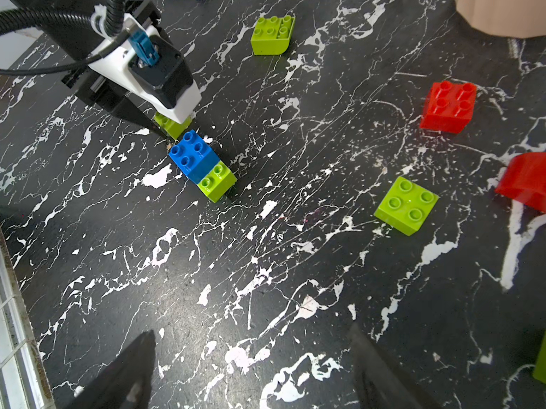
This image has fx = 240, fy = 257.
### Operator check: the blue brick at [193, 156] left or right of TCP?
Left, that's it.

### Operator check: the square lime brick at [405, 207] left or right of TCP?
Right, that's it.

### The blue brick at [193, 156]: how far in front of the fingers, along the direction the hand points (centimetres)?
14.3cm forward.

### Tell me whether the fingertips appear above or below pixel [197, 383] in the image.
In the image, the fingertips are above pixel [197, 383].

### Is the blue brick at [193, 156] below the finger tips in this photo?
No.

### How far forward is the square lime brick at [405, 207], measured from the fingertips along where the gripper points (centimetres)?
10.5cm ahead.

